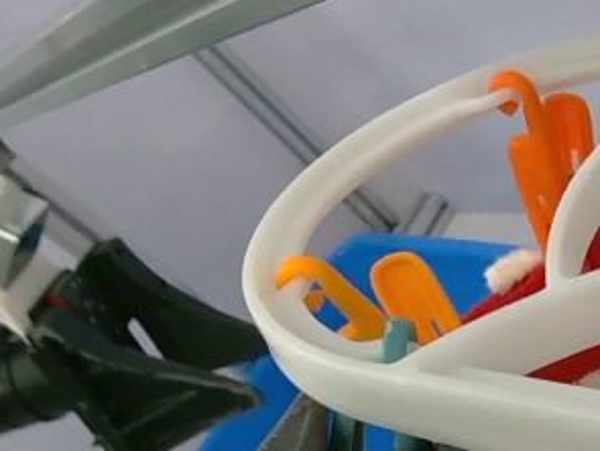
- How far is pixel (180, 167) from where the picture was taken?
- approximately 98.4 centimetres
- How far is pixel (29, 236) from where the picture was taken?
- approximately 45.0 centimetres
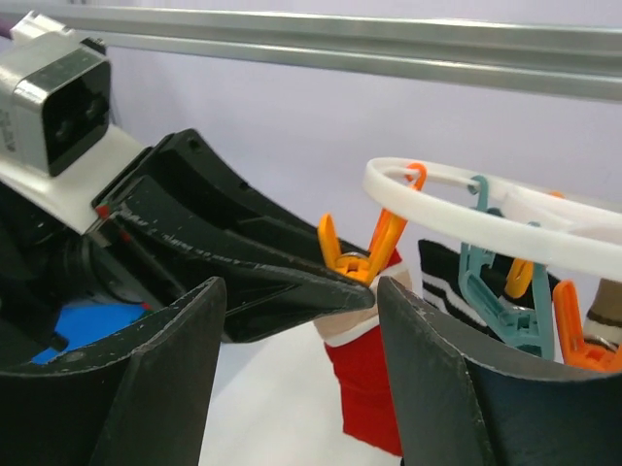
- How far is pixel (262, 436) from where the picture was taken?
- approximately 51.5 centimetres
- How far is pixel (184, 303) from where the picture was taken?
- approximately 11.5 centimetres
